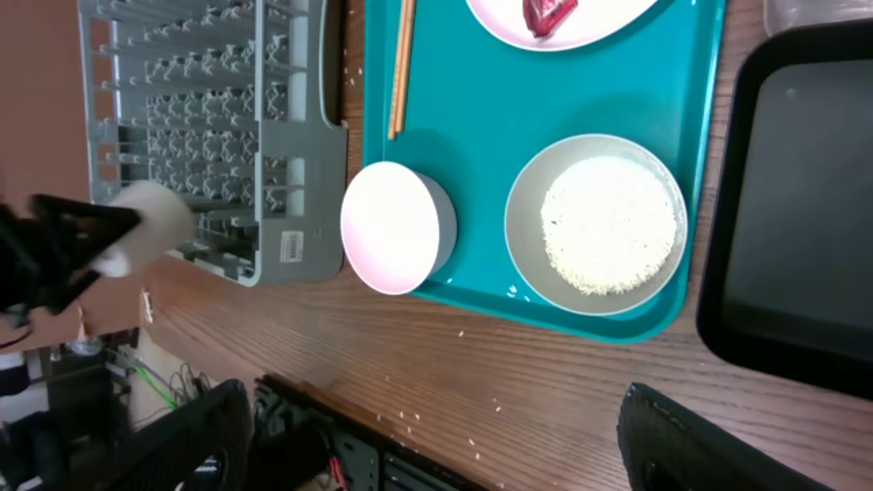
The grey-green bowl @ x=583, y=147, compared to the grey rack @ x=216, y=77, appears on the right side in the image.
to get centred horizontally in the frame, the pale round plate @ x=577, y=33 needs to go left.
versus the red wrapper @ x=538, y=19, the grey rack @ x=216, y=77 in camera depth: farther
